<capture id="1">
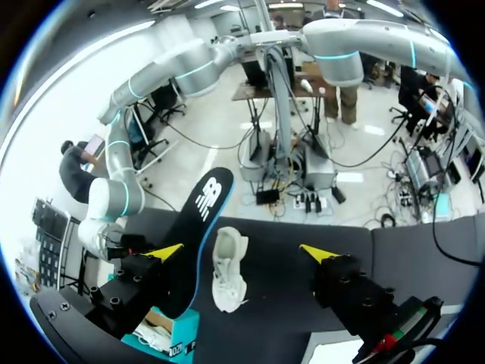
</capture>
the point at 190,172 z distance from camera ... 1.921 m
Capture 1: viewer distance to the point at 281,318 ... 0.373 m
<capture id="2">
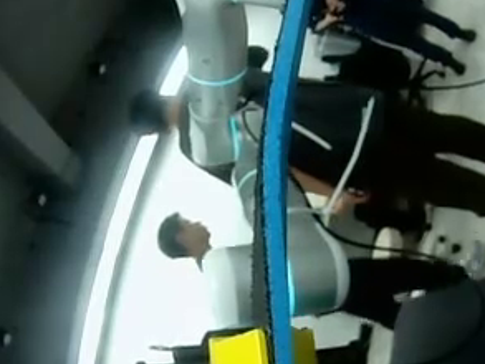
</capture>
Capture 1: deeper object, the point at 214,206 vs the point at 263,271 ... The point at 263,271
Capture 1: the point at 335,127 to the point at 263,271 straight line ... 1.932 m
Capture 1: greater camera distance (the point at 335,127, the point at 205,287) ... The point at 335,127
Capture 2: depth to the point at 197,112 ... 0.637 m
